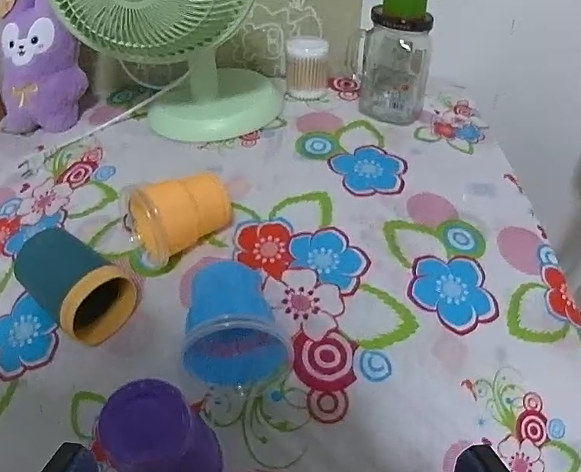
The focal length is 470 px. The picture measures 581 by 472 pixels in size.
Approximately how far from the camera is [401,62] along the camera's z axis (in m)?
0.52

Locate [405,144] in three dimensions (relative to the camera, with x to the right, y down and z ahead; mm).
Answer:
(136, -112, 545)

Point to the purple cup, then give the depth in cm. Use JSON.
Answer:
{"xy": [159, 445], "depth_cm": 21.6}

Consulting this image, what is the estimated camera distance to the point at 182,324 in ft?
1.20

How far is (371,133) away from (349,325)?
0.28 metres

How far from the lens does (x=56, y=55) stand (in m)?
0.54

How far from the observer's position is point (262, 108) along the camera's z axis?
0.57 m

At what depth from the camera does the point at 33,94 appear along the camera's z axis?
551 mm

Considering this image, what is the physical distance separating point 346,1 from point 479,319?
1.535 ft

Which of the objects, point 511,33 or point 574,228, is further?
point 574,228

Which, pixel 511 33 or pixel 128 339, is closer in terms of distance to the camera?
pixel 128 339

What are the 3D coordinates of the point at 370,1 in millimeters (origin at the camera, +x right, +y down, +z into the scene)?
(112, -335, 598)

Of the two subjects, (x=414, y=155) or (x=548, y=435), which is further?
(x=414, y=155)

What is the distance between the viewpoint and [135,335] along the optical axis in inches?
14.06

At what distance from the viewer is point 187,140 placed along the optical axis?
551mm

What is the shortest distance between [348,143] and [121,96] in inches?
13.88

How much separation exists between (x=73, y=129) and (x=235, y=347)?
43.8cm

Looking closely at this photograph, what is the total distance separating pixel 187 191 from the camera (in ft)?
1.29
